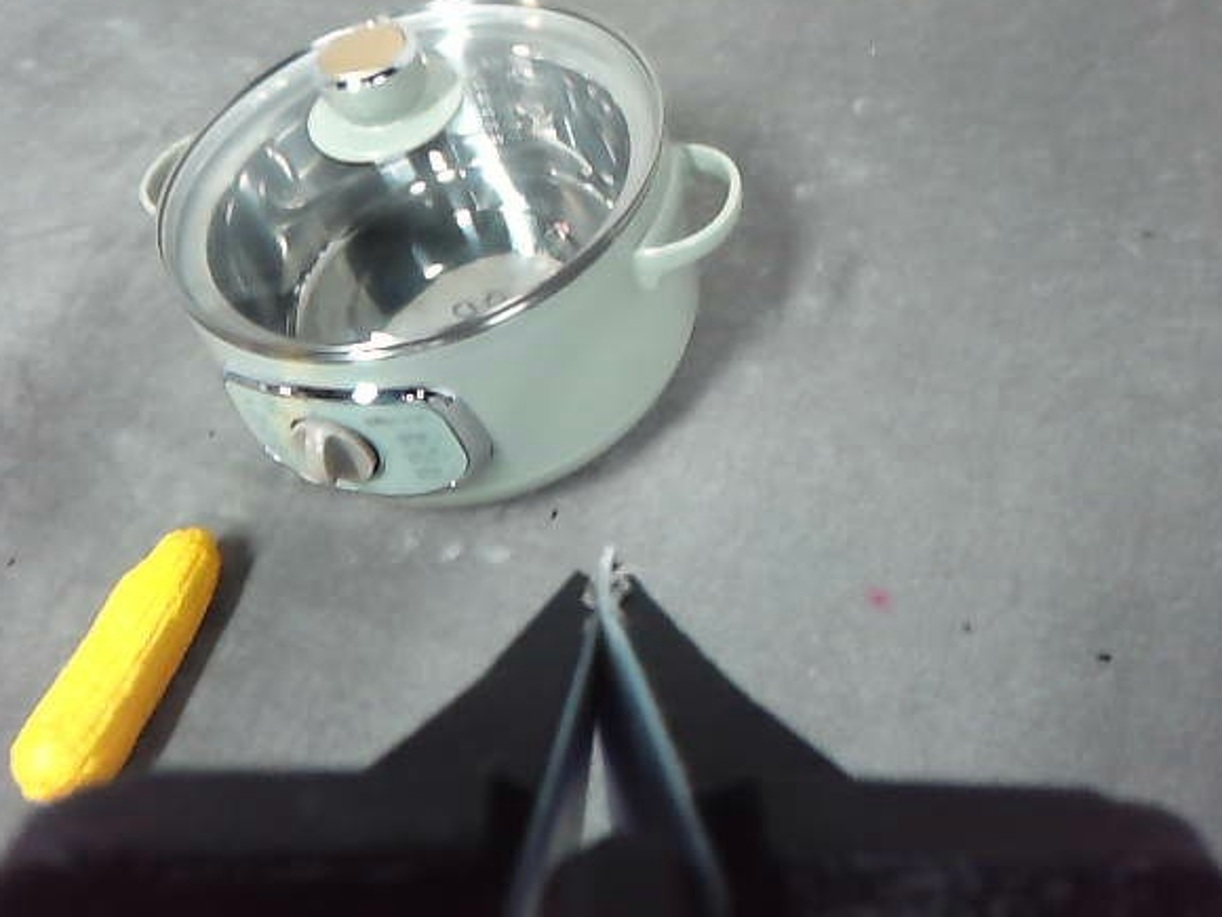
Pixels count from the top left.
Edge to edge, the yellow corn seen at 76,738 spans 0.043 m.
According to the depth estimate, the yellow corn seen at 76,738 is 0.408 m from the camera.
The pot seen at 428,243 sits 0.550 m from the camera.
